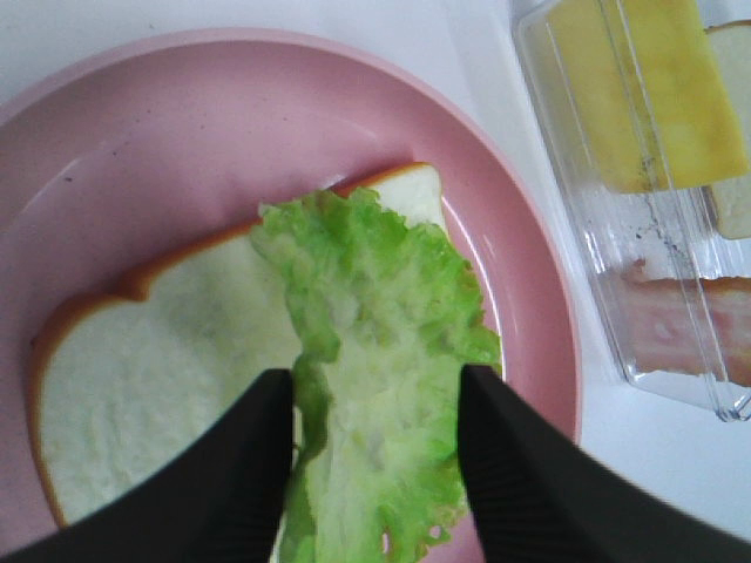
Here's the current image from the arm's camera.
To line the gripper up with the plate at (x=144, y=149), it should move 6 cm to the left and 4 cm up.
